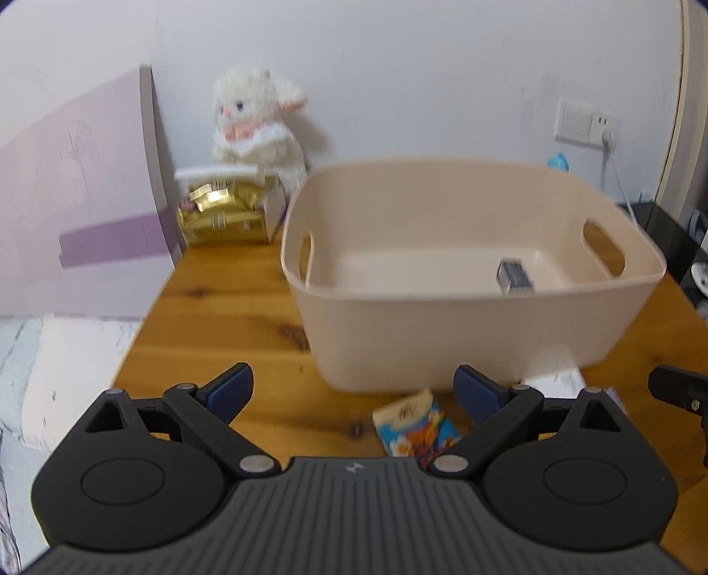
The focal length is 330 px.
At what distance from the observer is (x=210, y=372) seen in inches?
10.90

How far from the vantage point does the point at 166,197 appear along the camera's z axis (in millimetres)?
586

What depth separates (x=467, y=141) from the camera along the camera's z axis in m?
0.569

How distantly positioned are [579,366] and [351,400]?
0.202 meters

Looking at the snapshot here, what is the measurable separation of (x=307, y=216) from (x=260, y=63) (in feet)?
1.289

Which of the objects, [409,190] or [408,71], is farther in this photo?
[408,71]

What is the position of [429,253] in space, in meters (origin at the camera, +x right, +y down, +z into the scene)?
(0.087, -0.041, 0.381)

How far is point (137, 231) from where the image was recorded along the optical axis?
0.553 metres

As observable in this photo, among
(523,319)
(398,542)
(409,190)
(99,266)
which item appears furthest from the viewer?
(99,266)

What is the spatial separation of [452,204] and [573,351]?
0.204 meters

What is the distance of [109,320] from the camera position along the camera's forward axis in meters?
0.678

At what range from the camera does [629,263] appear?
0.224 meters

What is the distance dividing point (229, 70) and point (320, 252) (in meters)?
0.424

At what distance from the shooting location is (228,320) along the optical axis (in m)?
0.328

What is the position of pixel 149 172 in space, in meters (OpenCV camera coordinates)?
(-0.380, -0.213, 0.500)

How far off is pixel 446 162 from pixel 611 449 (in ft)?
1.047

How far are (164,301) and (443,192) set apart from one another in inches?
13.70

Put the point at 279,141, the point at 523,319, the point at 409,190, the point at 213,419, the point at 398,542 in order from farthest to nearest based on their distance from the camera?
the point at 279,141
the point at 409,190
the point at 523,319
the point at 213,419
the point at 398,542

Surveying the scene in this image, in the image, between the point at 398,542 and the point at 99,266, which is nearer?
the point at 398,542

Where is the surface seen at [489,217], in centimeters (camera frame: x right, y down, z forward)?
(15.6, -8.1, 35.6)

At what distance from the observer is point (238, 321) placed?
0.326 metres

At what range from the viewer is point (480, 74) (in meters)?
0.479
